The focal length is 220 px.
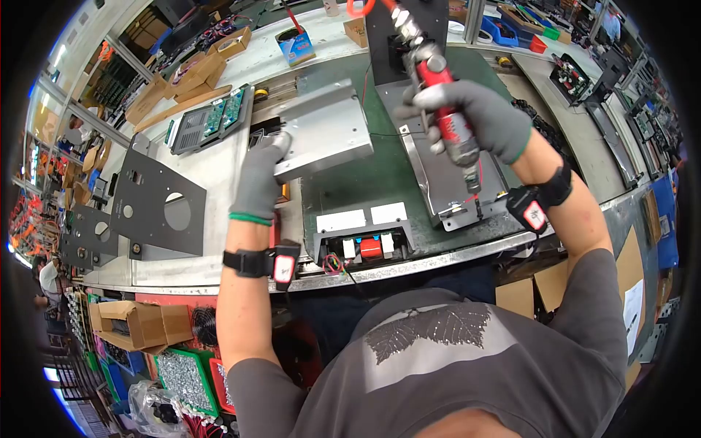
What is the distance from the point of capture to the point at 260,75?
1.984 ft

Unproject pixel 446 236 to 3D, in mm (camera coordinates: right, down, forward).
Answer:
(177, 33, 387)

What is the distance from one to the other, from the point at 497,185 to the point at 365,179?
273 millimetres

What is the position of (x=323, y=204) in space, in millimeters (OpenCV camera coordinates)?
(-54, -27, 438)

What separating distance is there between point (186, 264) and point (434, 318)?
584 mm

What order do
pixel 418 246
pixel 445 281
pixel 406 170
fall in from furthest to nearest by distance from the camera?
pixel 445 281
pixel 406 170
pixel 418 246

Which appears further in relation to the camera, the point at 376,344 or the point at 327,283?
the point at 327,283

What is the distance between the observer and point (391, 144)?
0.45 metres

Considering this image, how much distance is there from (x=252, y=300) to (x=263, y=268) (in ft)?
0.15

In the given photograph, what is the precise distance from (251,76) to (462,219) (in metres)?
0.78

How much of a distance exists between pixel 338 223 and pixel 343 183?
156 mm

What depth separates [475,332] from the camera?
209 mm

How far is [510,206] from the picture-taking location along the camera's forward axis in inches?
8.26

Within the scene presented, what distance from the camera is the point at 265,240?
0.935 feet

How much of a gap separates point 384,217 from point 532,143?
212mm

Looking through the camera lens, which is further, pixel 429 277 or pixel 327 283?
pixel 429 277

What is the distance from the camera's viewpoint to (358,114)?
289mm

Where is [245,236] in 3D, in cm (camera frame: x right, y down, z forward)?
(-13.1, 2.3, 25.7)

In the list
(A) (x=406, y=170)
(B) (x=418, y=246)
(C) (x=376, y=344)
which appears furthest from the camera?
(A) (x=406, y=170)

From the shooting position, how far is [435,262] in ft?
1.25

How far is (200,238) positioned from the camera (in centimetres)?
47.1

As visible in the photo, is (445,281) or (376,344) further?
(445,281)

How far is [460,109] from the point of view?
7.76 inches
